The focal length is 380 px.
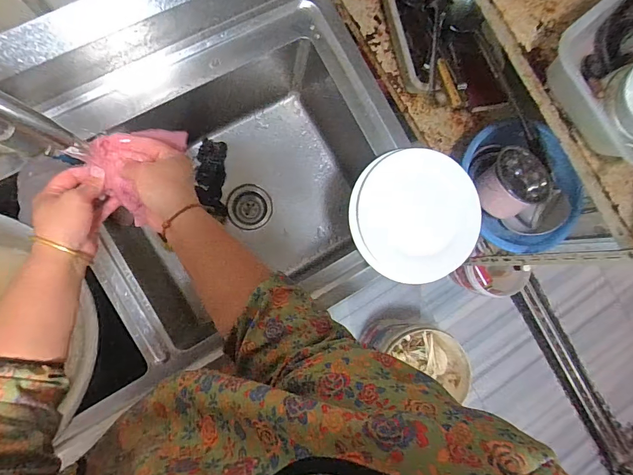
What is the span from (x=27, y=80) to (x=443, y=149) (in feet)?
2.92

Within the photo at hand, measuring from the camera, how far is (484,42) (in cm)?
93.9

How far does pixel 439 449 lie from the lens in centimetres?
18.0

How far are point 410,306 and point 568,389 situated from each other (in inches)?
30.19

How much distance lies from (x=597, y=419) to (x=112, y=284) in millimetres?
1941

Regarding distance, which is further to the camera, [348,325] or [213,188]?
[348,325]

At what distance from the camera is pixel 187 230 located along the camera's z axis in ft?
1.37

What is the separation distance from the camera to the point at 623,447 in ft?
5.53

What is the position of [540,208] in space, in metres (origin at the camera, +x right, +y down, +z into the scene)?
(0.504, -0.065, 0.851)

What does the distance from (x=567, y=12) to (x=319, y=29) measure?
0.43m

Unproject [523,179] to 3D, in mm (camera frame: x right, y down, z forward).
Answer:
(476, -133, 870)

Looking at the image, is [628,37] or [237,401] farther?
[628,37]

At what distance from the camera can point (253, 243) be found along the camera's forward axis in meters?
0.93

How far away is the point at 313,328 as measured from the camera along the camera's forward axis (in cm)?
37.2

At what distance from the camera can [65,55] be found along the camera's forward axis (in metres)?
0.58

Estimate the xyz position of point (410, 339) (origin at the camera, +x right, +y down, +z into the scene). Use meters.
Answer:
(0.327, 0.352, 1.308)

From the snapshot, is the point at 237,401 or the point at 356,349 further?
the point at 356,349

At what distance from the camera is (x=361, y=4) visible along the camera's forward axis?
0.99 metres

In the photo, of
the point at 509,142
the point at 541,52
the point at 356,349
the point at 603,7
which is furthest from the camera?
the point at 509,142

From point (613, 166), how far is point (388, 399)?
1.993 feet

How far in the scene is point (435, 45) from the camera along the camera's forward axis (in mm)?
844

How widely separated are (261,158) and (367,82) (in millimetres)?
332

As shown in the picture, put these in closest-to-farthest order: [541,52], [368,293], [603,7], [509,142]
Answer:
[603,7] → [541,52] → [509,142] → [368,293]
